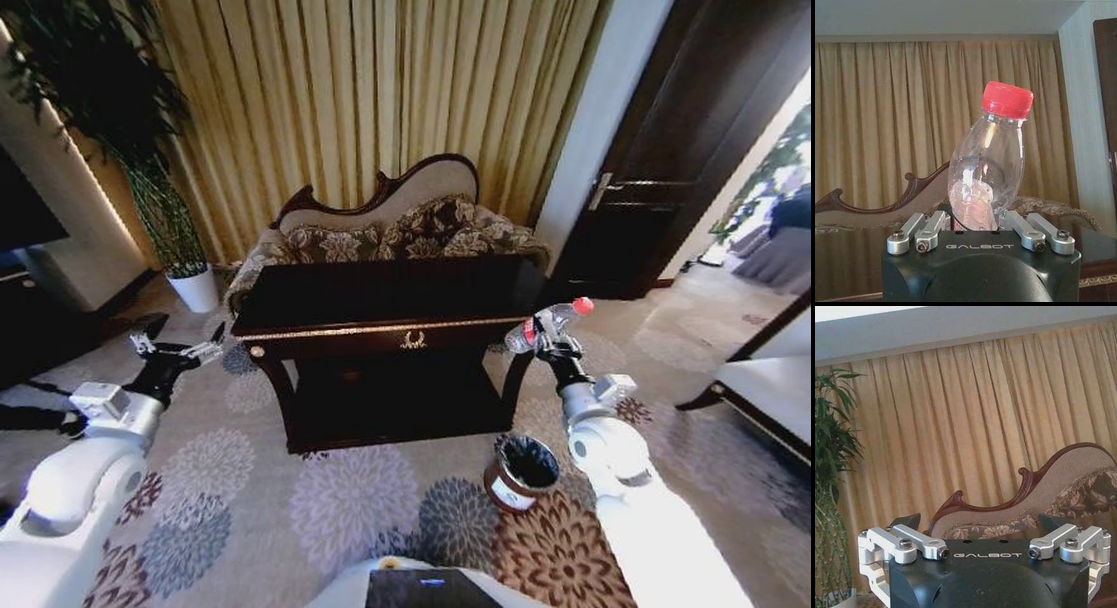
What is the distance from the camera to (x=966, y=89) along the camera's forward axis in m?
2.62

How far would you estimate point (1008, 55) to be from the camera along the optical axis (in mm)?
2739

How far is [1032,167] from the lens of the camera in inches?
104.02

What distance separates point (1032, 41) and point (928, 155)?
1.75 m

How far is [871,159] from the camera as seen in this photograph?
238.3 cm

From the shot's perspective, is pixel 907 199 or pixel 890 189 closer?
pixel 907 199

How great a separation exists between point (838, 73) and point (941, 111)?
1.09 m

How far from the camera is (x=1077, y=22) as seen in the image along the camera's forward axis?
2.12m

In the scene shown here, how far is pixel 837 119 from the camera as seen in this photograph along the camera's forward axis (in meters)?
2.36

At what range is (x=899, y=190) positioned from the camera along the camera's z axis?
2399 millimetres

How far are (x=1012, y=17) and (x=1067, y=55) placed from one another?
2.009 ft

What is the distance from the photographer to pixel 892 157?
2417 mm

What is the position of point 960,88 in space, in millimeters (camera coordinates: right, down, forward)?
(-58, -663, 2616)

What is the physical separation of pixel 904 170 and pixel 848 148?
59.0 centimetres

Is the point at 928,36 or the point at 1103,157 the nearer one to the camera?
the point at 1103,157

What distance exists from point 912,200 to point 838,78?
4.835ft

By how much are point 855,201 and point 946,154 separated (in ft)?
3.25

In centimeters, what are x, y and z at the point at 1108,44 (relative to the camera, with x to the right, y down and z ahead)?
(105.2, -78.8, 184.6)

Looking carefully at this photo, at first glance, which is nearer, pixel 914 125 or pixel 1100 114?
pixel 1100 114

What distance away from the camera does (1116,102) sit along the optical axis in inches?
71.63

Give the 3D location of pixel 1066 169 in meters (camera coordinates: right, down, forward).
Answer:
(1.092, 0.203, 2.703)
